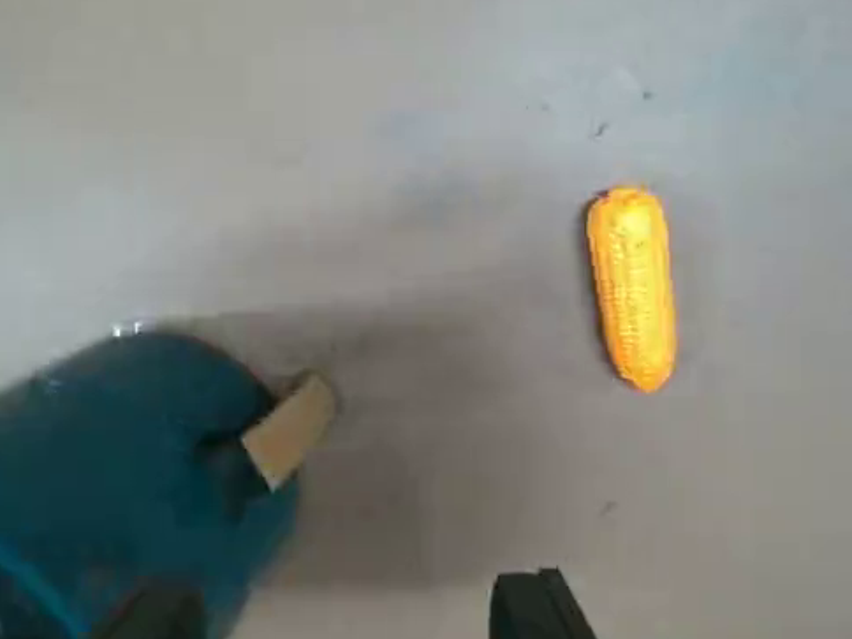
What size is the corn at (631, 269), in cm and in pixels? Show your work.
True span ≈ 13.1 cm
Edge pixels: (623, 186), (643, 390)
Span in pixels = √((643 − 623)² + (390 − 186)²) = 205 px
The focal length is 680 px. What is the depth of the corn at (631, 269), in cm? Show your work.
Distance = focal length × true span ÷ span in pixels = 680 × 13.1 ÷ 205 = 43.5 cm
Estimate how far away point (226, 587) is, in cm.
39.2
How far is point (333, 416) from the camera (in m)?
0.515
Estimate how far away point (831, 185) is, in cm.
41.9
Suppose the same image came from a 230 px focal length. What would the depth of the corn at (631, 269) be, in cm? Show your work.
Distance = focal length × true span ÷ span in pixels = 230 × 13.1 ÷ 205 = 14.7 cm
